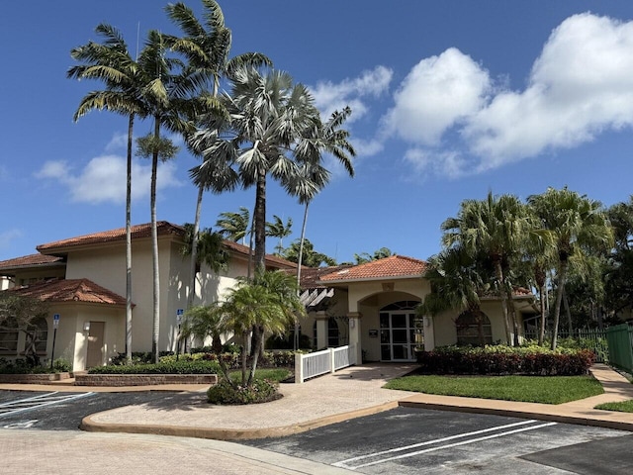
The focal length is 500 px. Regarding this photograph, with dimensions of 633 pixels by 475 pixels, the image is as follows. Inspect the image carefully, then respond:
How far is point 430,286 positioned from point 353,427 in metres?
11.7

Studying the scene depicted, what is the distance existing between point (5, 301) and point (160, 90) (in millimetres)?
10408

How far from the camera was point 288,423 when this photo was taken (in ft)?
35.5

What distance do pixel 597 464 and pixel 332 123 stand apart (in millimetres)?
23399

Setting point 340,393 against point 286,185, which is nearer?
point 340,393

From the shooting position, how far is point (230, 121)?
21.9m

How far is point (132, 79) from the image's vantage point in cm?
2083

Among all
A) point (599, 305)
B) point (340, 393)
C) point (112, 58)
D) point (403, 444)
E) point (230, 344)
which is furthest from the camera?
point (599, 305)

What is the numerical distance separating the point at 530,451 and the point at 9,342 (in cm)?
2423

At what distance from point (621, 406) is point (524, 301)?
488 inches

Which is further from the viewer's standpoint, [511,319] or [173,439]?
[511,319]

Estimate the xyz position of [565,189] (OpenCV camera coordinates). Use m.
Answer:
(9.65, -1.86, 19.28)

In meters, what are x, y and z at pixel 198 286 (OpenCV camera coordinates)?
(-6.32, 2.62, 26.58)

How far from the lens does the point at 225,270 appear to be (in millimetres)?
27250

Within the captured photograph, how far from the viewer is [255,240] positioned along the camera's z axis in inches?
843

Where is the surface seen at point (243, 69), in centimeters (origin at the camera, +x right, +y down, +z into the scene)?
(-335, -773, 2292)

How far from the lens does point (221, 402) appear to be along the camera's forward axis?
1359cm

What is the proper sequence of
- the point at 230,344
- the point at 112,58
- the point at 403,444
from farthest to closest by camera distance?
the point at 230,344
the point at 112,58
the point at 403,444

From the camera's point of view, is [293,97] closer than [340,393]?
No

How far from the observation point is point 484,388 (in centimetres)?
1417

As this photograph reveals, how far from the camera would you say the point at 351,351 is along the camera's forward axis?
73.2 feet

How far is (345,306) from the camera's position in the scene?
2642cm

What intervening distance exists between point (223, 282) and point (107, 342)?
23.4ft
